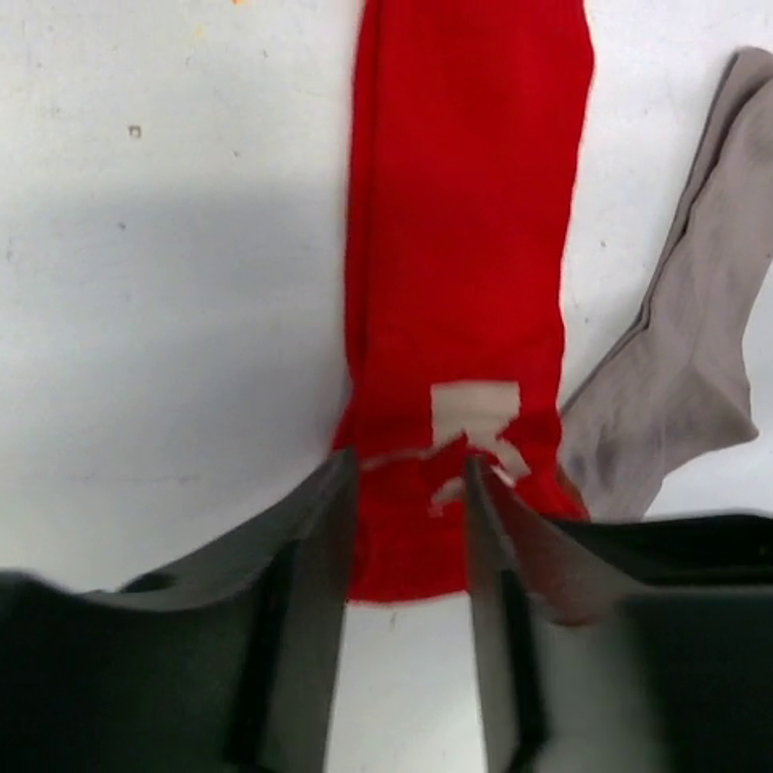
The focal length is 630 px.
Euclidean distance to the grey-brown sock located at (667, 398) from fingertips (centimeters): 19
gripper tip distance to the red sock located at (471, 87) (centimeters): 12
